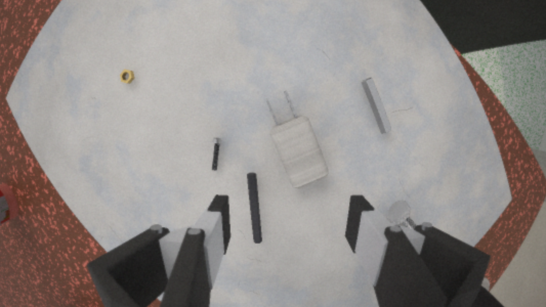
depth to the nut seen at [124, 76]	15.1 cm
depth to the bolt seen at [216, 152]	16.2 cm
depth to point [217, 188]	17.1 cm
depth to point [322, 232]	18.1 cm
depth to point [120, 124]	15.9 cm
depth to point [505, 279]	27.5 cm
